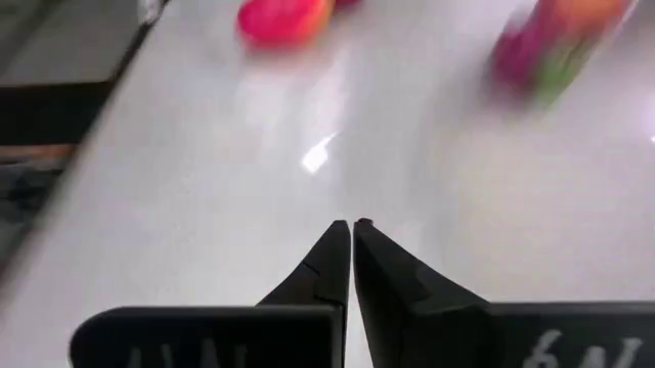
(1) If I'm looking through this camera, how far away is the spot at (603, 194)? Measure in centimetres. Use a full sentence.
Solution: The spot at (603, 194) appears at a camera distance of 27.5 cm.
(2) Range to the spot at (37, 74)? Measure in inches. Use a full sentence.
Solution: Along the camera's viewing axis, the spot at (37, 74) is 72.5 in out.
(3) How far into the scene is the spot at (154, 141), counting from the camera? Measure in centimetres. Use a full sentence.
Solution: The distance from the camera to the spot at (154, 141) is 34.6 cm.
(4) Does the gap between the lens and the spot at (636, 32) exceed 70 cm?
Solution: no
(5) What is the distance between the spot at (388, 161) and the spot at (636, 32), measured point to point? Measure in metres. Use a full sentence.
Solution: The spot at (388, 161) and the spot at (636, 32) sit about 0.345 m from each other.
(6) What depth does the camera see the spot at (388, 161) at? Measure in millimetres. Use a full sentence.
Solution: The spot at (388, 161) sits 311 mm from the camera.
